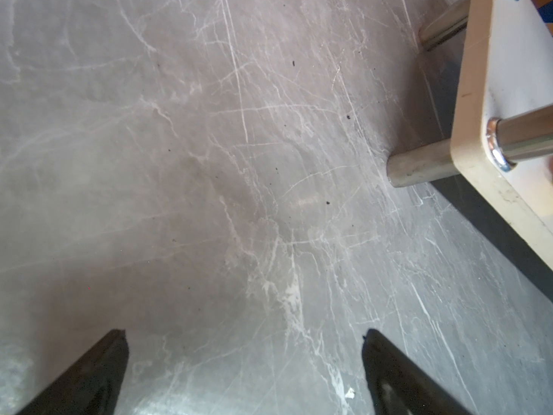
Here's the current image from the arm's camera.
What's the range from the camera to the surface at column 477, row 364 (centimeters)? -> 24.8 centimeters
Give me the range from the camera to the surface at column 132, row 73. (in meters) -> 0.118 meters
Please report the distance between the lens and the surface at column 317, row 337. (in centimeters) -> 16.0 centimeters
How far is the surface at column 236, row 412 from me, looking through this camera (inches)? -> 5.0 inches
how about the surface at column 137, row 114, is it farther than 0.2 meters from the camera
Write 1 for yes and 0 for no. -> 0
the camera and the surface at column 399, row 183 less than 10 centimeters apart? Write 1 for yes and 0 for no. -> 0
